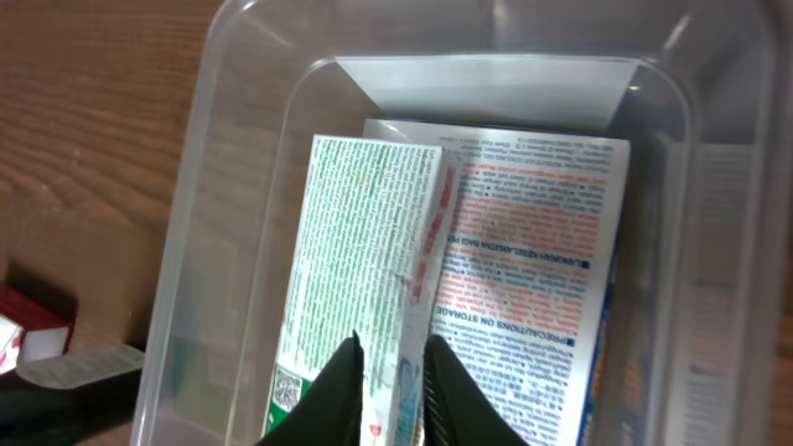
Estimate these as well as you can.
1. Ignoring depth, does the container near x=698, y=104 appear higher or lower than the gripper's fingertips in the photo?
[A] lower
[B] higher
B
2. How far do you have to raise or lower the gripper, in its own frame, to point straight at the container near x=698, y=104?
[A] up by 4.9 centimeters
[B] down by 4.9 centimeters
A
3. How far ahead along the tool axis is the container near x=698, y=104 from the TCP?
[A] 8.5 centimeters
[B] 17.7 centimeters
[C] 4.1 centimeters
A
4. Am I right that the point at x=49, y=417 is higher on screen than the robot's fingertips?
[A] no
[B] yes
A
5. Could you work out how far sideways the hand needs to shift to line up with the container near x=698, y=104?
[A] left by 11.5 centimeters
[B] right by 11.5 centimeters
B
